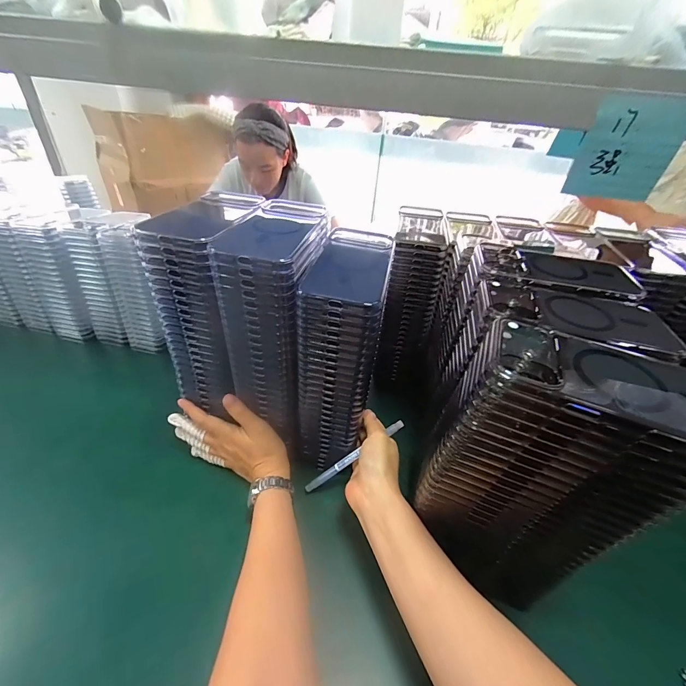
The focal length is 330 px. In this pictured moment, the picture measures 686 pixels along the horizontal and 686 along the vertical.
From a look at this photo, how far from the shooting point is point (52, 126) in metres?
1.03

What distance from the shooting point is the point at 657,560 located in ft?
1.40

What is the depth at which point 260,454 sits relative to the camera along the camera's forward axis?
1.331ft

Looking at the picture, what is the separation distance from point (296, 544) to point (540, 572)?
241 millimetres

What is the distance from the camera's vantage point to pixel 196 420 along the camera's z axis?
421 millimetres

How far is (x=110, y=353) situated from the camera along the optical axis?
2.330ft

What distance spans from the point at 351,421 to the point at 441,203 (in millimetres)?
1746

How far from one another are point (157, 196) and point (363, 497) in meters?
1.54

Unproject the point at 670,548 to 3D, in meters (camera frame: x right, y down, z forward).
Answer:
(0.412, 0.259, 0.417)

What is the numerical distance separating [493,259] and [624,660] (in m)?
0.60

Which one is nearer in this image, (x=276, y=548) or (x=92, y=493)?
(x=276, y=548)

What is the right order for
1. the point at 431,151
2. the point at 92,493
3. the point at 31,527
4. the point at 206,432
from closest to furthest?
the point at 206,432
the point at 31,527
the point at 92,493
the point at 431,151

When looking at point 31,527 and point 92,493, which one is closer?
point 31,527

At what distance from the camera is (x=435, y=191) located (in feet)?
5.97

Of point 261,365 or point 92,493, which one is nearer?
point 261,365

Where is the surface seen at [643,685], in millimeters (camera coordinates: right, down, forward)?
(412, 470, 454)

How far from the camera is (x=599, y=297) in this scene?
30.3cm

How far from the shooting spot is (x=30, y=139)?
0.99 meters

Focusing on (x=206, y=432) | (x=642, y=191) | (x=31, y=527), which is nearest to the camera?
(x=642, y=191)

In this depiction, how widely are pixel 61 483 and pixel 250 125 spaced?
0.97 metres

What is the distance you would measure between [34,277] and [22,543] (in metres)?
0.49

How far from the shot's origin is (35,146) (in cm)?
100.0

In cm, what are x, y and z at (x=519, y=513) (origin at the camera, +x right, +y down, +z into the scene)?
(14.6, 14.2, 27.5)
